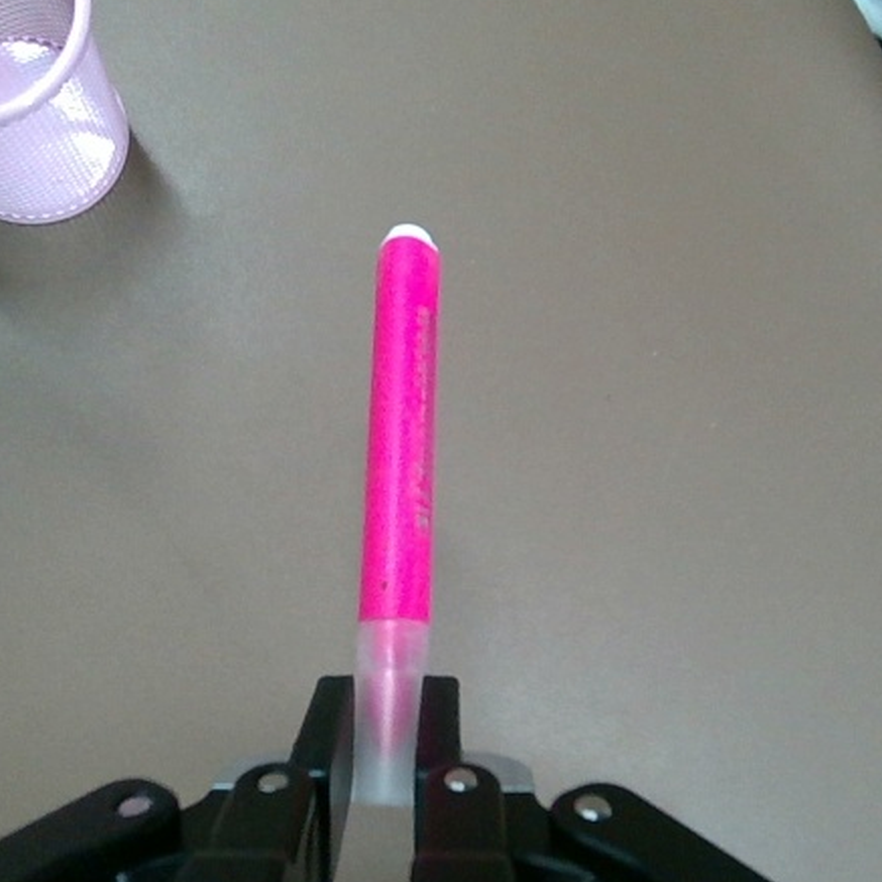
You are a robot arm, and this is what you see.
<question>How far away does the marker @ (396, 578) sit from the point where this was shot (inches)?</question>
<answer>~6.1 inches</answer>
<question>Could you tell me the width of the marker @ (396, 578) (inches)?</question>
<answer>~0.5 inches</answer>
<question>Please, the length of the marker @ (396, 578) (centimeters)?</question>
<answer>~12.0 centimeters</answer>
